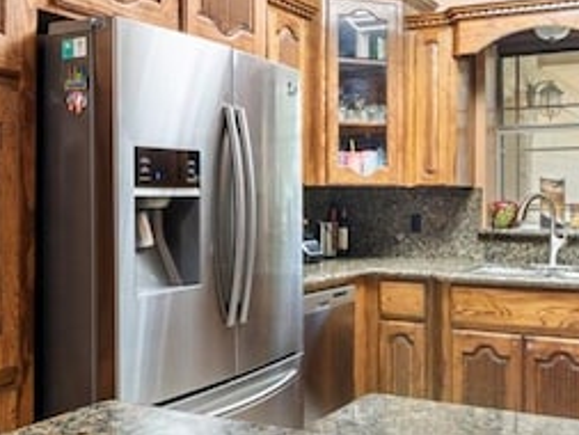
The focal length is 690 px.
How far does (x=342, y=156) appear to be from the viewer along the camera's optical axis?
359cm

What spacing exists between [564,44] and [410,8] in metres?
0.83

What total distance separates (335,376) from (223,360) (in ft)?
3.29

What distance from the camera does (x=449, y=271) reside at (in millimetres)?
3257

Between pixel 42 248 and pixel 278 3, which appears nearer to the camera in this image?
pixel 42 248

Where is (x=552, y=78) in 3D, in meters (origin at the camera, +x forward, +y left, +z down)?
(3.46, -1.41, -0.74)

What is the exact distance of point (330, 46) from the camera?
3.50 m

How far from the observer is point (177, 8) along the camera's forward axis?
94.1 inches

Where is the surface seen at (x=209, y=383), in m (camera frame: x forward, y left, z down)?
(2.19, 0.22, 0.49)

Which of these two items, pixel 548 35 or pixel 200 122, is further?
pixel 548 35

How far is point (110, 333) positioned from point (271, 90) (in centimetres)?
97

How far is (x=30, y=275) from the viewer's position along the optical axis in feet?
6.61

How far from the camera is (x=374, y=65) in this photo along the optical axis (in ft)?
11.6

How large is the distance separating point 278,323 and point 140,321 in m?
0.62

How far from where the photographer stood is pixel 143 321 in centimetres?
198

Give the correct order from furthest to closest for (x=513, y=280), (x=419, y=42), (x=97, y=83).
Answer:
(x=419, y=42)
(x=513, y=280)
(x=97, y=83)

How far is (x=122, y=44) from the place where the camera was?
190 cm

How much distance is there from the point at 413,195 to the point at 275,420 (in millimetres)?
1731

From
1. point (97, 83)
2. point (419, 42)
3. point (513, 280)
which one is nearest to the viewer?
point (97, 83)

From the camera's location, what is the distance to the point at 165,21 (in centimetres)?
235

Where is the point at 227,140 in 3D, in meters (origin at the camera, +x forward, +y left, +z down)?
(2.23, 0.18, -0.24)

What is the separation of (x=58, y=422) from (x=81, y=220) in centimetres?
100

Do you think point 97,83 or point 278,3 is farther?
point 278,3
